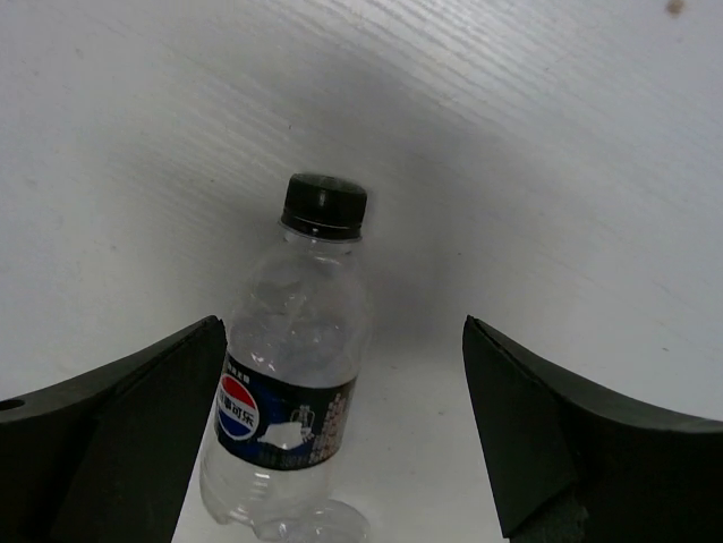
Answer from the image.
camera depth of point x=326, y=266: 17 centimeters.
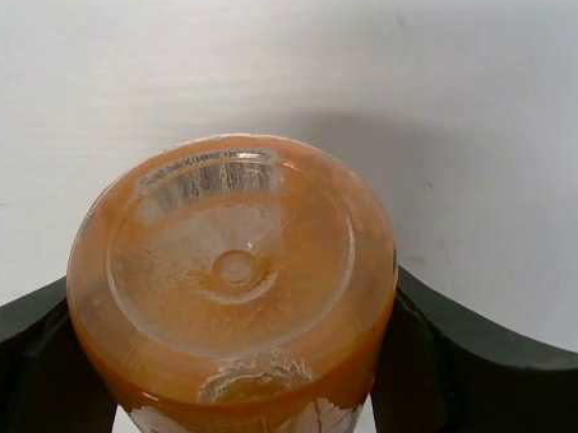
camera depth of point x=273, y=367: 9 centimeters.
